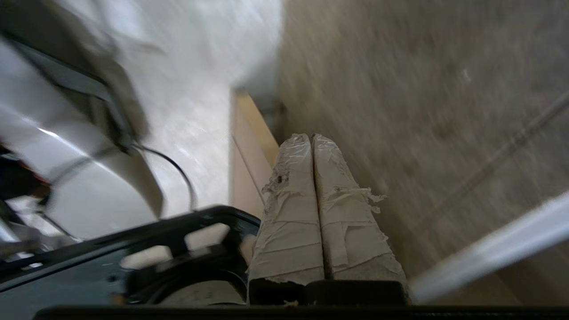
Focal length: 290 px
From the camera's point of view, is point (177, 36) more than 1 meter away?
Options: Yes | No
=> No
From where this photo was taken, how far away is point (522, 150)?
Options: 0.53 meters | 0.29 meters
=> 0.29 meters
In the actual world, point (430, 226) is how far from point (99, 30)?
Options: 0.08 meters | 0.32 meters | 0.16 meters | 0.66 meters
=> 0.66 meters
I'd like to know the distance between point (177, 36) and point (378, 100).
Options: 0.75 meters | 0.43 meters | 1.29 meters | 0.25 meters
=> 0.43 meters
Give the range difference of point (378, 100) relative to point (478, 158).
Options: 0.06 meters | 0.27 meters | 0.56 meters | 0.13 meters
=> 0.13 meters
